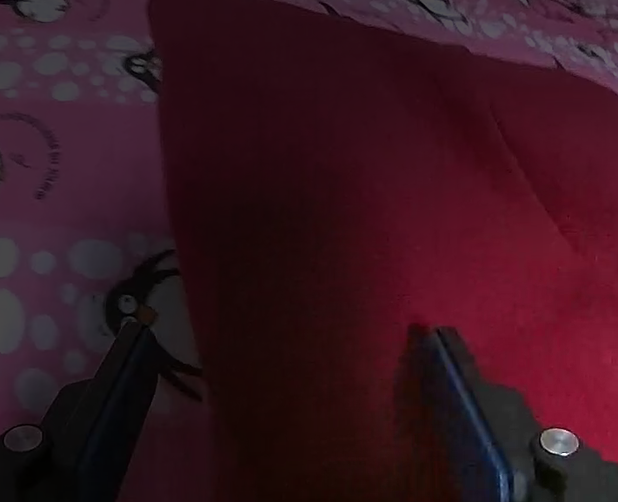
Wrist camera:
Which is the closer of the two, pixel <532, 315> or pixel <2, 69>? pixel <532, 315>
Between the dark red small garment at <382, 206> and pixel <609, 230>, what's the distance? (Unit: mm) 85
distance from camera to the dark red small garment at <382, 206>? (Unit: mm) 146
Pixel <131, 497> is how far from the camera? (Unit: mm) 144
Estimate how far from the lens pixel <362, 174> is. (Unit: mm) 149
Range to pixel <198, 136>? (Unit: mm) 146
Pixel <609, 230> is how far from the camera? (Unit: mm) 163
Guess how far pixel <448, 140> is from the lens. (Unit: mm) 166
